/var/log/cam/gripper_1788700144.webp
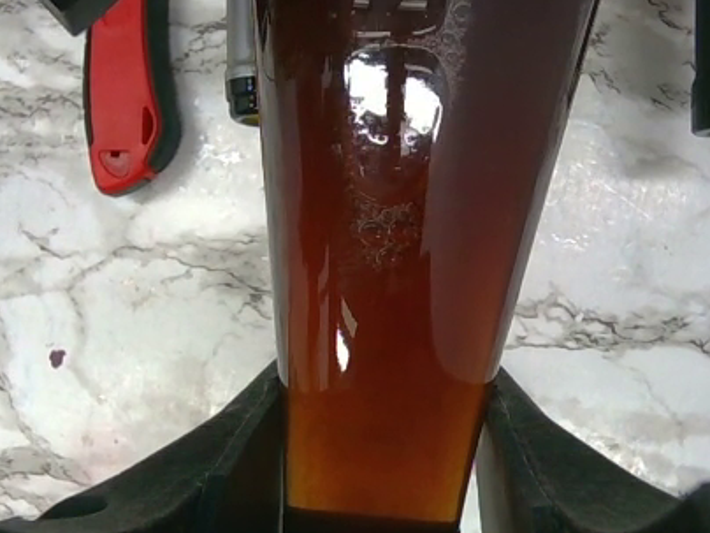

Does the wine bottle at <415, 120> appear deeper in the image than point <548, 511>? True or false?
True.
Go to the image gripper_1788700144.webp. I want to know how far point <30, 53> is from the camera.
Approx. 34.1 cm.
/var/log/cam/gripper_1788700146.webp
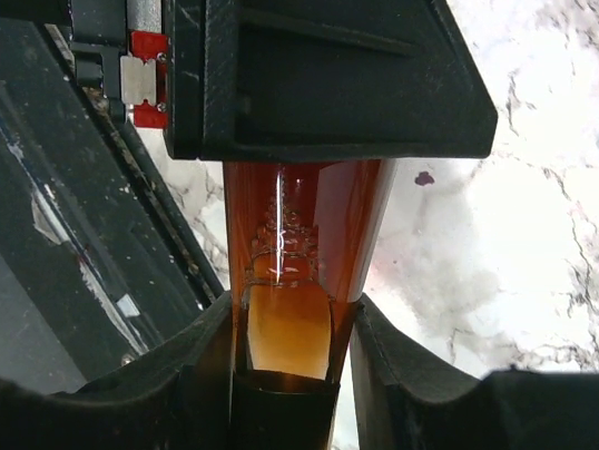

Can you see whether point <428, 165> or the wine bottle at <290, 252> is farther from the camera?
Point <428, 165>.
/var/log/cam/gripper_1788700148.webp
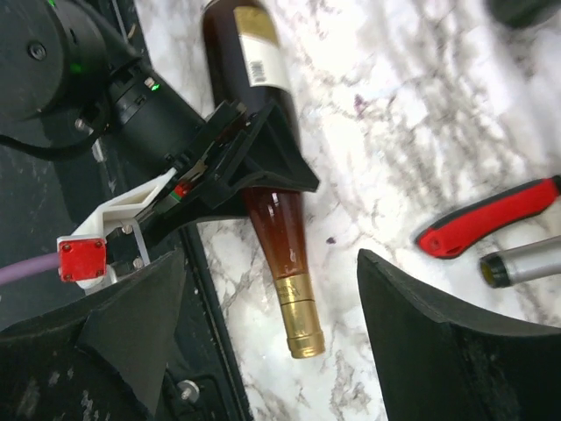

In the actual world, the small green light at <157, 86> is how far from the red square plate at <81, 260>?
Approx. 11.6 cm.
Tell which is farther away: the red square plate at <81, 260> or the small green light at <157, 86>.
The small green light.
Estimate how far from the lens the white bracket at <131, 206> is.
Approx. 18.2 cm.
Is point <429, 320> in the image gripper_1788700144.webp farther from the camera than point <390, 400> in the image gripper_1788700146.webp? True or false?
True.
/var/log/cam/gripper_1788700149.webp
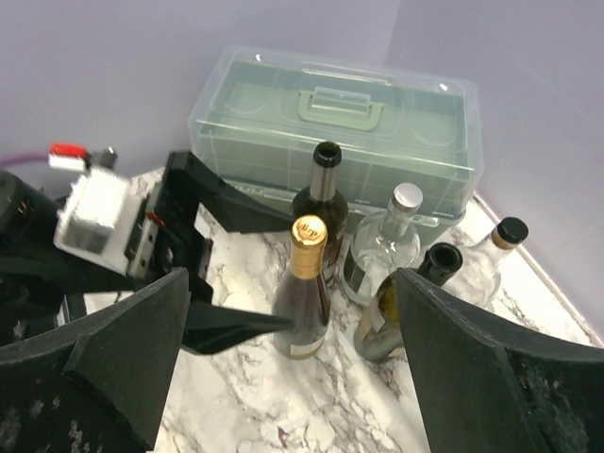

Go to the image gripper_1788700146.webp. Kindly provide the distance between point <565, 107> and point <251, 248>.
Approx. 17.6 cm.
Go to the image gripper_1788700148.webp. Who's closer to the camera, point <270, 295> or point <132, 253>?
Point <132, 253>.
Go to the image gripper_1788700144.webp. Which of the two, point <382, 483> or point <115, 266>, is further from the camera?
Point <115, 266>.
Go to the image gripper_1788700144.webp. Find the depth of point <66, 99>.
Approx. 33.8 cm.
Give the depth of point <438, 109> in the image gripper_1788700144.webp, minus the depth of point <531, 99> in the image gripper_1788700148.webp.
-24.1 cm.
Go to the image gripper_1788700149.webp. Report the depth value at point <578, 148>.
Approx. 51.7 cm.
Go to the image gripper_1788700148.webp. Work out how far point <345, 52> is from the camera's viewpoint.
Approx. 36.6 cm.
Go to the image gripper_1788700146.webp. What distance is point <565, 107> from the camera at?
Approx. 20.4 cm.
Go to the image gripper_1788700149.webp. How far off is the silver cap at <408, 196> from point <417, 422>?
Approx. 32.3 cm.
